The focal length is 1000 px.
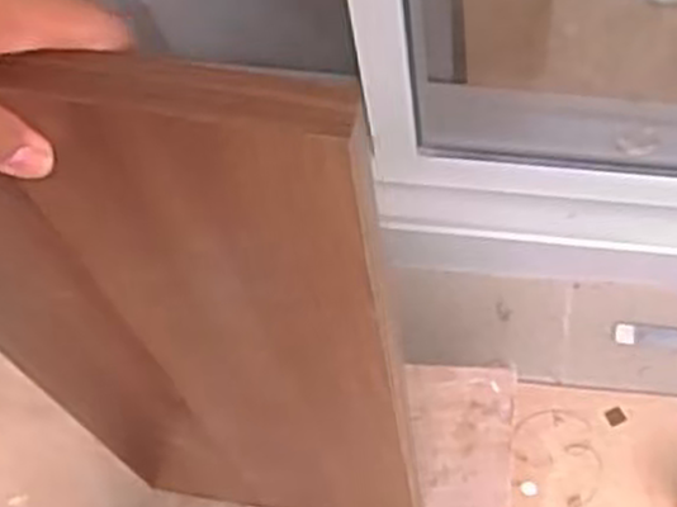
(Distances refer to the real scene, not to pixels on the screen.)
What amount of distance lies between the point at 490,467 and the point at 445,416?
0.067 m

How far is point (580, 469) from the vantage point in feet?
3.943

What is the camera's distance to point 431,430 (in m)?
0.952

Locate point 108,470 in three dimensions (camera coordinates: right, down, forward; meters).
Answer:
(-0.293, 0.281, 1.293)

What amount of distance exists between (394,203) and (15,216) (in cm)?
79.5

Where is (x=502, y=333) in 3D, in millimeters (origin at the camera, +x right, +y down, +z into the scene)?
(218, 107, 1308)

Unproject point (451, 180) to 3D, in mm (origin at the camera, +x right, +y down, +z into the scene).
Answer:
(138, -85, 1220)

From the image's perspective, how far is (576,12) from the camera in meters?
1.458

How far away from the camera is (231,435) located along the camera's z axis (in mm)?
763

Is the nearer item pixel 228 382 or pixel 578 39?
pixel 228 382

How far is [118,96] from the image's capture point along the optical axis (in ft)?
1.243

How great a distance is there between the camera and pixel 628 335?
1.281 meters

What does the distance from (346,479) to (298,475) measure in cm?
4.5

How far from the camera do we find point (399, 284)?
4.407 ft

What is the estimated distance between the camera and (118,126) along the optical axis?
388mm

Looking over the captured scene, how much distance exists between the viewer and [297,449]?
75.7 centimetres

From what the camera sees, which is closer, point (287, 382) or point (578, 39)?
point (287, 382)

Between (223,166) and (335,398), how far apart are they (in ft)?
0.836

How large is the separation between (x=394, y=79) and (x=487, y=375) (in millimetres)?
365

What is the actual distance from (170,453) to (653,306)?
72.3 centimetres
